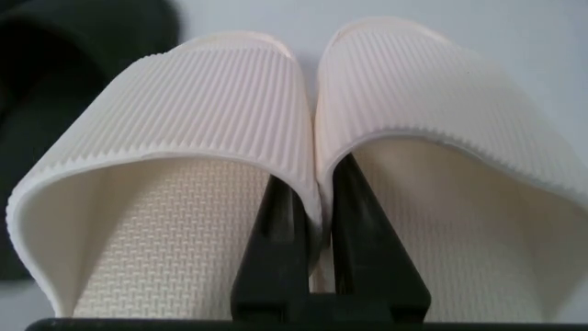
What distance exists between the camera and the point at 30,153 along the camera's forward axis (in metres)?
0.192

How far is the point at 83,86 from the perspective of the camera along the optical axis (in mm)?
208
